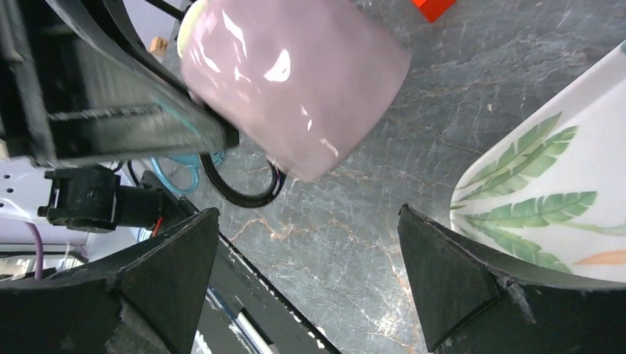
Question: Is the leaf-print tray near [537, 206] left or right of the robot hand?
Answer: right

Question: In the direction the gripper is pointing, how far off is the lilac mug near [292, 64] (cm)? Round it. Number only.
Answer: 4

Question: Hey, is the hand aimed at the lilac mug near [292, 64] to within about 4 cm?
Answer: no

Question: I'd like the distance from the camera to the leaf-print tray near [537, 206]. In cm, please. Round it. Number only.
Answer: 19

